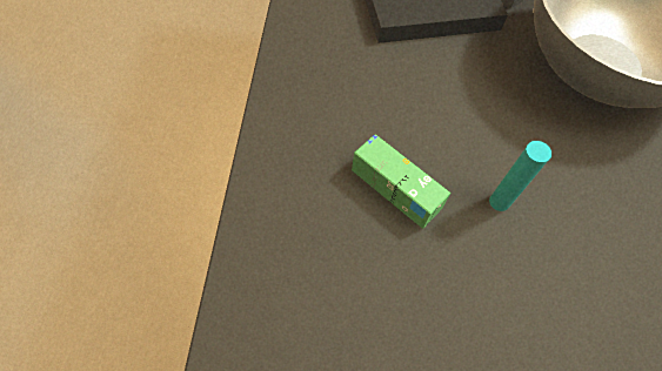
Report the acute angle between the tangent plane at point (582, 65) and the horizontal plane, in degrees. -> 78 deg.
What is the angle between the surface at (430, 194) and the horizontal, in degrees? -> 0 deg.
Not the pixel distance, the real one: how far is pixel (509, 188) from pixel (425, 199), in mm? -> 64 mm.
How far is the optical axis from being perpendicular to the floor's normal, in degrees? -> 61 deg.
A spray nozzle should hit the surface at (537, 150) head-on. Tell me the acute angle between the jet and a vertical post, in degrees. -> 0 deg.
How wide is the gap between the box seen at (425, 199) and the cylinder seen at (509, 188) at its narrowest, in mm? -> 41 mm.
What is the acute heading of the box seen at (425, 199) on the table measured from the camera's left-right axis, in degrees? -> 44 deg.
